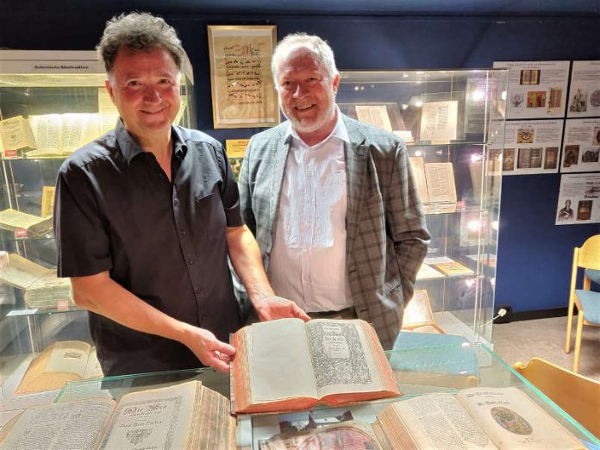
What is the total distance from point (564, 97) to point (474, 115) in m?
1.67

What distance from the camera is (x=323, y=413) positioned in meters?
0.91

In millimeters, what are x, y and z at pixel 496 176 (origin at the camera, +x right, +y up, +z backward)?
(1205, 299, -2598)

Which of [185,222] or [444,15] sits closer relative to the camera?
[185,222]

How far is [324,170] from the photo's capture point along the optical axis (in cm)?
180

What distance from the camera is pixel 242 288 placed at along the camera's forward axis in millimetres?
1874

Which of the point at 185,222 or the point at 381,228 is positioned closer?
the point at 185,222

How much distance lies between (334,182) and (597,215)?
3393mm

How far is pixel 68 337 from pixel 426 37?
3140 mm

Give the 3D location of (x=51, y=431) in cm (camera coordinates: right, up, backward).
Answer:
(-49, -40, -83)

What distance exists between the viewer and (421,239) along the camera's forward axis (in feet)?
6.01

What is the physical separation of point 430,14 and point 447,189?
1366 mm

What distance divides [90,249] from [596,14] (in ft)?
13.5

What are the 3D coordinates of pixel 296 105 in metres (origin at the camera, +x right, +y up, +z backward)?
(-0.01, 0.50, -1.75)

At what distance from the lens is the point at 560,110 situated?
3662 mm

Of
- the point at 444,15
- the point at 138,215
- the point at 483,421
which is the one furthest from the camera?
the point at 444,15

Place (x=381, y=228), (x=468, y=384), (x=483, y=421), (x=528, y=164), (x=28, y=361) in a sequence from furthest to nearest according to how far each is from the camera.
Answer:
(x=528, y=164)
(x=28, y=361)
(x=381, y=228)
(x=468, y=384)
(x=483, y=421)

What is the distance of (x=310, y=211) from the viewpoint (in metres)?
1.79

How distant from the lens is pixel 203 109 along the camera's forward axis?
2.97 metres

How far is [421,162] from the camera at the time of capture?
2.69m

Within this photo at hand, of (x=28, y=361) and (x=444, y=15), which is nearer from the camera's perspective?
(x=28, y=361)

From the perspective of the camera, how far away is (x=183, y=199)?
141cm

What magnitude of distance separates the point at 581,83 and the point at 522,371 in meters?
3.18
